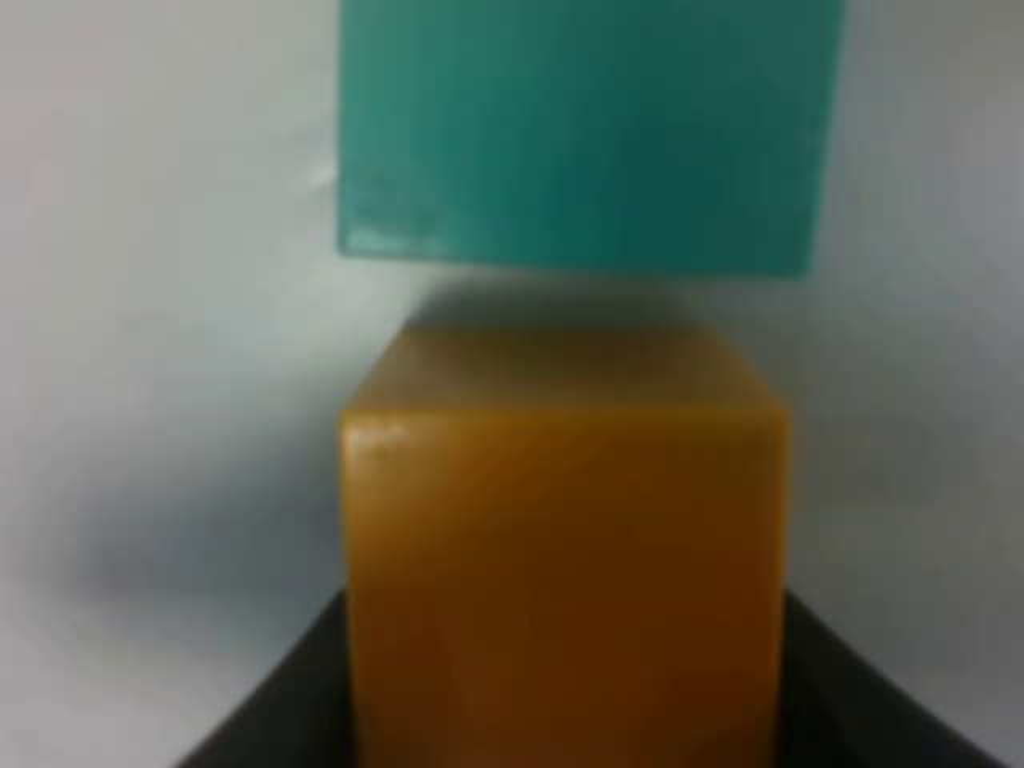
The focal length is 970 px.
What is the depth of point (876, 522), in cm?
13.3
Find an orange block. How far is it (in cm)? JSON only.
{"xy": [567, 495], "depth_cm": 8.8}
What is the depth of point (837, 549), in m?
0.134
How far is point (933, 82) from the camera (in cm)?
11.9
